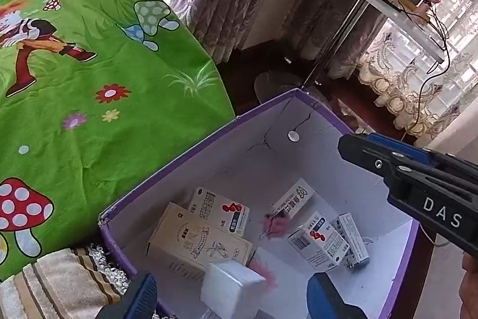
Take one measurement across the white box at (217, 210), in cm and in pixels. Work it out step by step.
Physical span ≈ 6.6 cm
Edges: (191, 200), (246, 222)
Span in the image = √((246 − 191)² + (222 − 200)²) = 59 px
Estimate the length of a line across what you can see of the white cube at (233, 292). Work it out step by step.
Physical span ≈ 5.7 cm
Edges: (203, 279), (259, 303)
Span in the image = √((259 − 203)² + (303 − 279)²) = 61 px
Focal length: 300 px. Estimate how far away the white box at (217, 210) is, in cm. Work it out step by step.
Depth = focal length × physical span ÷ span in the image = 300 × 6.6 ÷ 59 = 33.6 cm
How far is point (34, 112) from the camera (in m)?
0.237
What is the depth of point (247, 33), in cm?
121.1
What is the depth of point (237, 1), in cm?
89.9
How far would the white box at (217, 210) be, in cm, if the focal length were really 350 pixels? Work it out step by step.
Depth = focal length × physical span ÷ span in the image = 350 × 6.6 ÷ 59 = 39.2 cm
